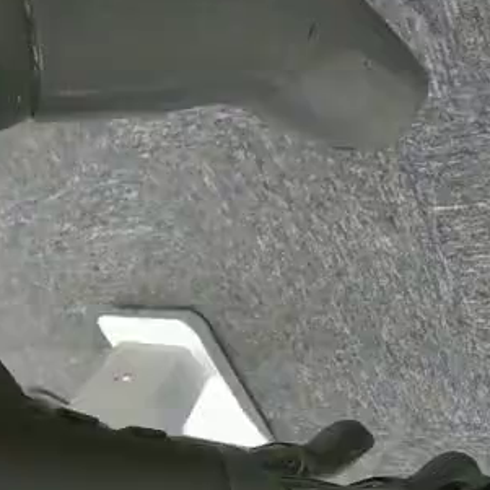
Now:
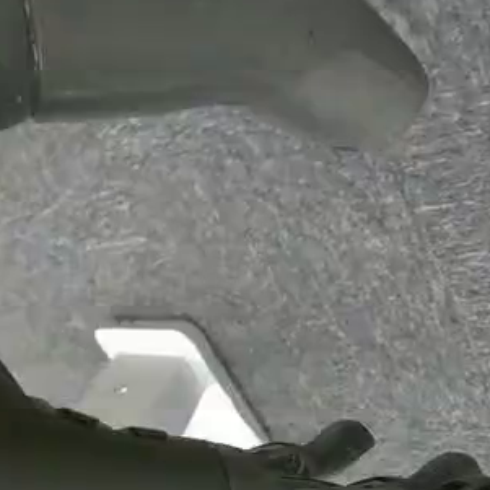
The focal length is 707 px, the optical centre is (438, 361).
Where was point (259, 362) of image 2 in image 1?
[263, 355]
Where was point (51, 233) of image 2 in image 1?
[57, 219]
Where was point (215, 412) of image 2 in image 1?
[217, 404]
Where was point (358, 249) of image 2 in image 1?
[368, 247]
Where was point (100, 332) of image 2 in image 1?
[103, 319]
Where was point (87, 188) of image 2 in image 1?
[95, 175]
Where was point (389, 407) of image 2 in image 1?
[392, 405]
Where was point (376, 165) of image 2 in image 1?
[389, 163]
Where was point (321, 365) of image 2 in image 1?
[325, 361]
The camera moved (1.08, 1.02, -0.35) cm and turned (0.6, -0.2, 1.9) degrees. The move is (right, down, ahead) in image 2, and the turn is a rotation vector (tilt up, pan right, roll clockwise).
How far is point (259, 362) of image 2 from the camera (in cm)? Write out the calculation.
Same point in image 1: (263, 355)
Lens distortion: small
With the camera's turn undone = (263, 355) rotated by (-0.6, 0.2, -1.9) degrees = (266, 368)
Parallax in x = 266 - 259 = 7 px, too small to triangulate
Estimated depth: about 117.8 cm
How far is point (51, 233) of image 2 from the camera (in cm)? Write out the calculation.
Same point in image 1: (57, 219)
Lens distortion: small
With the camera's turn undone = (57, 219) rotated by (-0.6, 0.2, -1.9) degrees = (57, 240)
Parallax in y = 240 - 233 = 7 px, too small to triangulate
Estimated depth: about 119.9 cm
